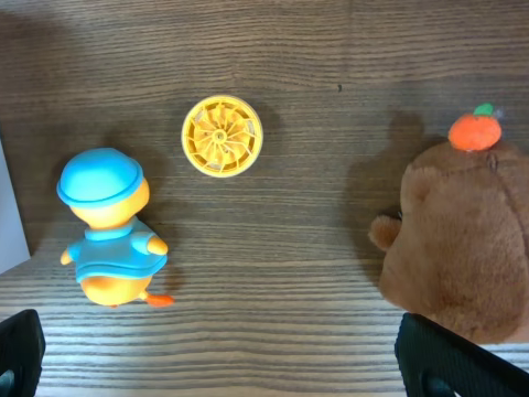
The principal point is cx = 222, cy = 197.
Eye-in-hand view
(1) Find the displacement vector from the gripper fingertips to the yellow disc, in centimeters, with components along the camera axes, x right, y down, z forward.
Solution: [0.0, -7.8, 13.0]
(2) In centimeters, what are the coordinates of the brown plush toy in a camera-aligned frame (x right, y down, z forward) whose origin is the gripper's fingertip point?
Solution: [12.6, 0.0, 7.7]
